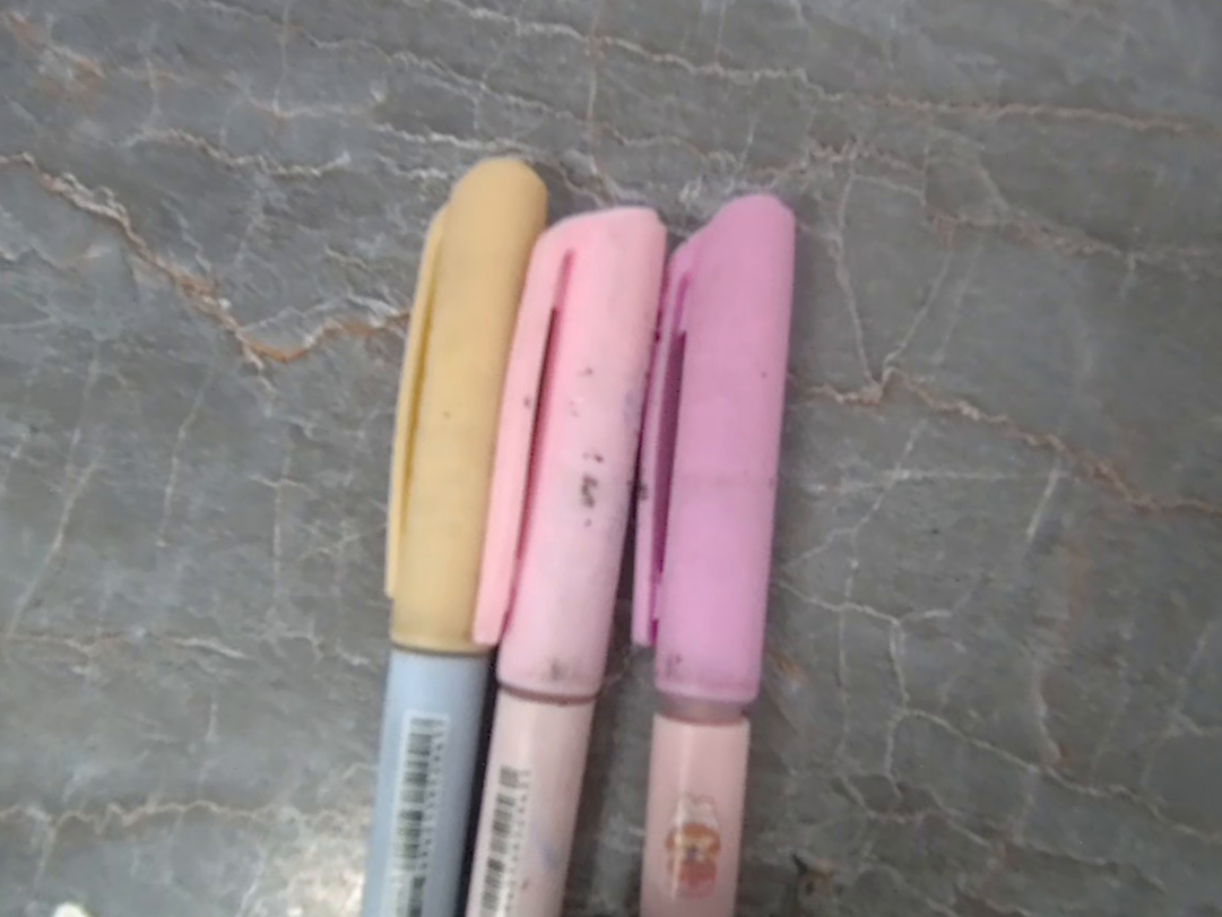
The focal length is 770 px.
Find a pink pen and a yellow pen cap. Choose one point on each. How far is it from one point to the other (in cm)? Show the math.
Pink pen: pixel (711, 444), depth: about 9.1 cm
Yellow pen cap: pixel (485, 227), depth: about 9.5 cm
Gap across the image: about 3.8 cm
Depth gap = 9.5 - 9.1 = 0.4 cm
Total distance = sqrt(gap across the image^2 + depth gap^2) = sqrt(3.8^2 + 0.4^2) = 3.8 cm
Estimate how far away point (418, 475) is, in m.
0.094
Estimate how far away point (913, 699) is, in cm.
9.9
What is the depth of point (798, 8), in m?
0.108
